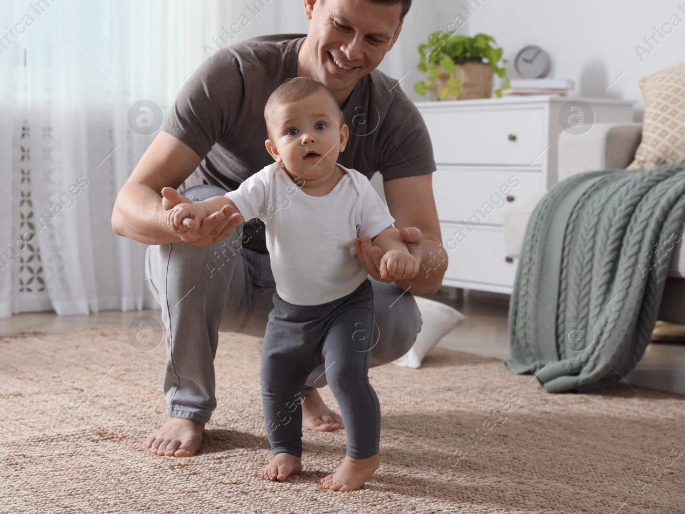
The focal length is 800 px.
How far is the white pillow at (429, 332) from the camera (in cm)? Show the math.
Endpoints: (437, 301), (414, 368)
True size ~ 19.2 cm
Size in the image = sqrt((437 - 414)**2 + (368 - 301)**2) = 71 px
Distance = focal length * true size / size in the image = 800 * 19.2 / 71 = 216.3 cm
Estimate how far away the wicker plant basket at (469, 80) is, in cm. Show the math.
Endpoints: (432, 81), (493, 79)
True size ~ 23.5 cm
Size in the image = sqrt((493 - 432)**2 + (81 - 79)**2) = 61 px
Distance = focal length * true size / size in the image = 800 * 23.5 / 61 = 308.2 cm
